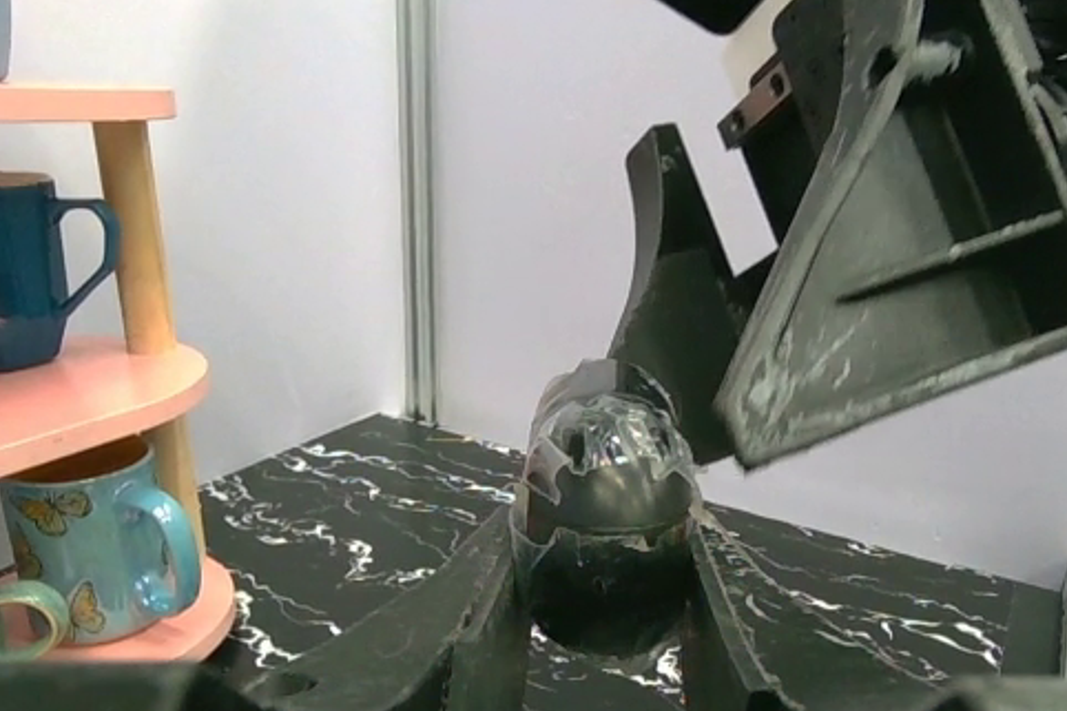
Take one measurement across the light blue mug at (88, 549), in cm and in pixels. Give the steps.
True size ≈ 11.1 cm
Opposite edges: (18, 573), (186, 517)
Size in the image = √((186 − 18)² + (573 − 517)²) = 177 px
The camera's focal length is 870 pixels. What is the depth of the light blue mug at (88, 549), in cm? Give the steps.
Depth = focal length × true size / size in the image = 870 × 11.1 / 177 = 54.6 cm
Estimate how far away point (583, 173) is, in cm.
88.5
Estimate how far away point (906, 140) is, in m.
0.172
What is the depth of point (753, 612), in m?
0.099
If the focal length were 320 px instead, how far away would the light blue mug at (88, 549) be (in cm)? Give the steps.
Depth = focal length × true size / size in the image = 320 × 11.1 / 177 = 20.1 cm
